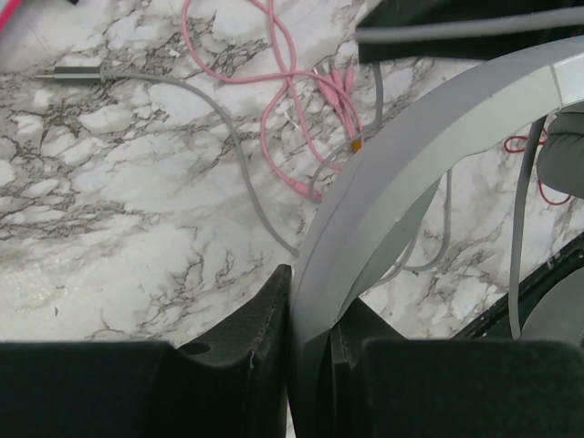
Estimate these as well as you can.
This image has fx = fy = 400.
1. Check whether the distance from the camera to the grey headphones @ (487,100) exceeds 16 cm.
No.
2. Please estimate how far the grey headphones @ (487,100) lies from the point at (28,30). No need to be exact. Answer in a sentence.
A straight line from the grey headphones @ (487,100) to the point at (28,30) would be 38 cm long.
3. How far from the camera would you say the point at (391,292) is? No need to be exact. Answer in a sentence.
In this image, the depth of the point at (391,292) is roughly 43 cm.
